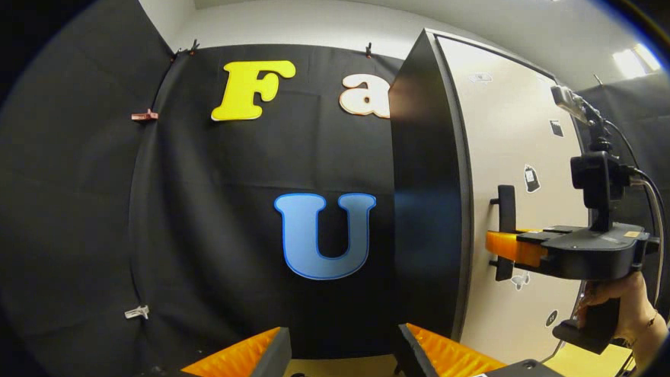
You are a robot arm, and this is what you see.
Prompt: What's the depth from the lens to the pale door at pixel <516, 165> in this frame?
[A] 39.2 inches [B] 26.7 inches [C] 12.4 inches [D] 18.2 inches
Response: [C]

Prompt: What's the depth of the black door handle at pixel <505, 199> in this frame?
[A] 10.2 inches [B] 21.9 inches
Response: [A]

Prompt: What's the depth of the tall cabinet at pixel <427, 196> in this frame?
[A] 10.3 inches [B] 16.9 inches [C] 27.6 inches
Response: [B]

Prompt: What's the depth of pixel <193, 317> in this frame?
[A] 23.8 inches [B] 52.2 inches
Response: [A]

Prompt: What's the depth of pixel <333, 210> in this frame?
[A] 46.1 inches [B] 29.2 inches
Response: [B]

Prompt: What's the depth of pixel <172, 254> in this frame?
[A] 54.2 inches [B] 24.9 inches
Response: [B]

